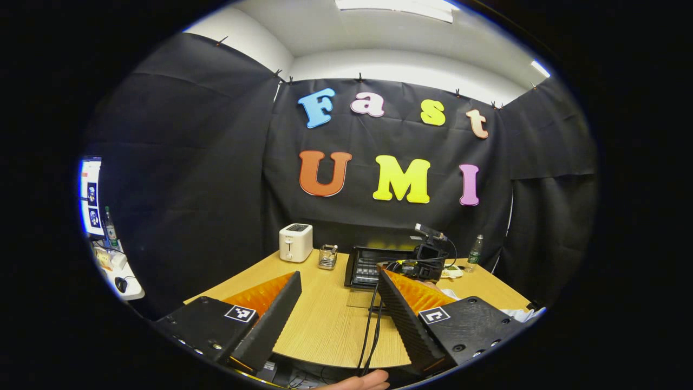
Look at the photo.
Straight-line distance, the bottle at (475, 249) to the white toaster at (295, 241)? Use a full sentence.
Between the bottle at (475, 249) and the white toaster at (295, 241), the distance is 80.1 cm.
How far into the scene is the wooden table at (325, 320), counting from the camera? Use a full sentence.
The wooden table at (325, 320) has a depth from the camera of 34.7 cm.
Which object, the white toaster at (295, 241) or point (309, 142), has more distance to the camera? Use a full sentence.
Between the white toaster at (295, 241) and point (309, 142), the object deeper in the scene is point (309, 142).
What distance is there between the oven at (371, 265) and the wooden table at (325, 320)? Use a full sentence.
distance from the oven at (371, 265) to the wooden table at (325, 320) is roughly 25.6 cm
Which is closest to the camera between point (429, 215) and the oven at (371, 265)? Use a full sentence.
Of point (429, 215) and the oven at (371, 265), the lower depth value goes to the oven at (371, 265).
